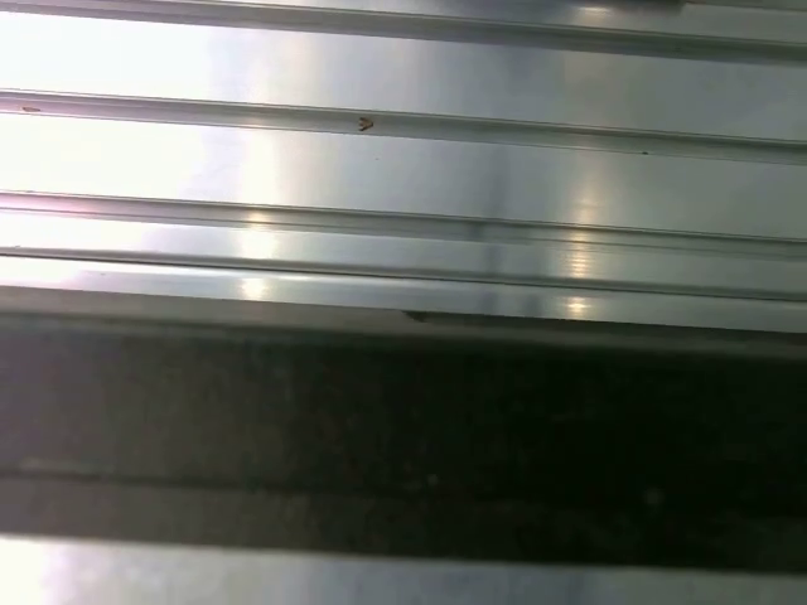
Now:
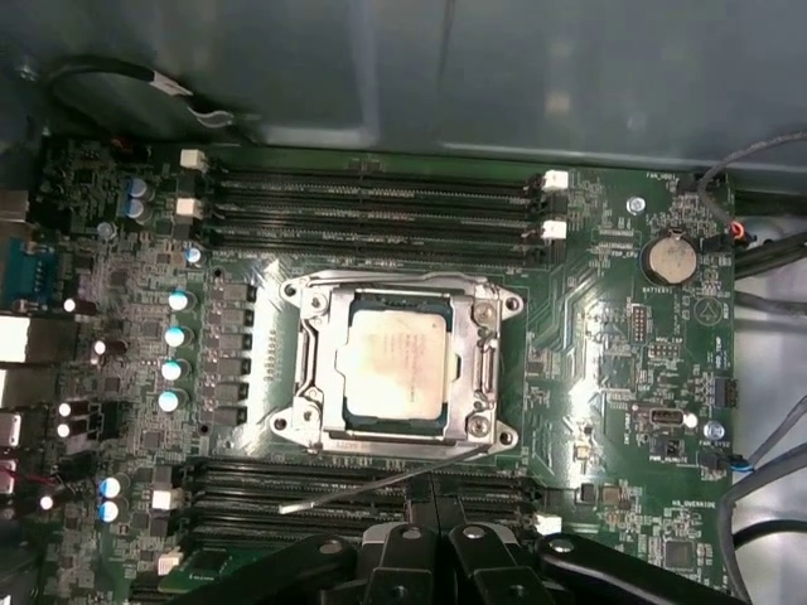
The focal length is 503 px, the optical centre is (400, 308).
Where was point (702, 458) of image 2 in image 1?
out of view
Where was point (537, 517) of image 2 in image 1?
out of view
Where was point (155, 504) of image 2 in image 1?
out of view
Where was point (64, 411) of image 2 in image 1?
out of view
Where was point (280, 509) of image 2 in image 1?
out of view
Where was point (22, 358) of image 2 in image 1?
out of view
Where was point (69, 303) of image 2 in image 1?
out of view
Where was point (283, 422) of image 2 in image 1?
out of view
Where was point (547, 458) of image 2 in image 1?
out of view
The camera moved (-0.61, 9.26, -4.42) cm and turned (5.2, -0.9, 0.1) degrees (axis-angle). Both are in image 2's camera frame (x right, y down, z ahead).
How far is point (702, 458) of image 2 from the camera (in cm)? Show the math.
Same point in image 1: out of view, so can't triangulate
Estimated depth: about 20.7 cm
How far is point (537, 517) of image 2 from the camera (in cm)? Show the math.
Same point in image 1: out of view, so can't triangulate
Estimated depth: about 19.0 cm
